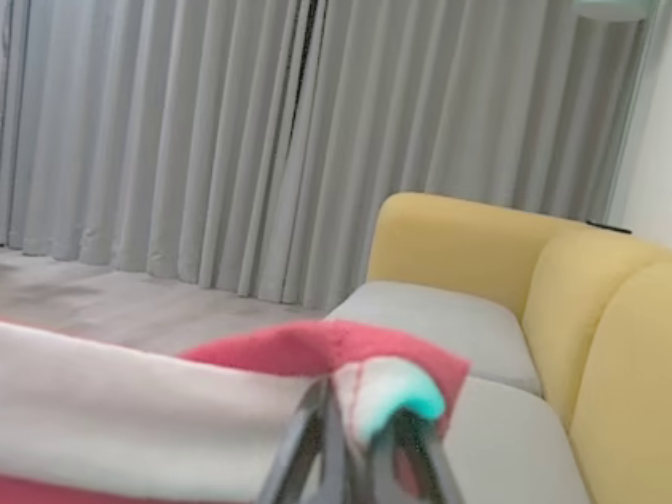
(1) What depth would a depth sensor at the camera report for the spot at pixel 308,123?
Solution: 3.77 m
(2) Find the distance between the spot at pixel 423,39 and the camera.
Solution: 3.66 m
(3) Checking: how far is the spot at pixel 428,209 from my camera right now?
Solution: 2.86 m
(4) What's the range from the camera to the spot at pixel 203,228?
Solution: 3.88 m
(5) Tell me the distance between the spot at pixel 193,240 and the spot at pixel 71,157.
Solution: 0.73 m
(6) Distance from the spot at pixel 423,39 to the spot at pixel 280,259?
Solution: 1.20 m
(7) What distance is the spot at pixel 280,259 from the camera at?
Solution: 3.82 m
(8) Depth reading at the spot at pixel 193,240?
Solution: 3.89 m
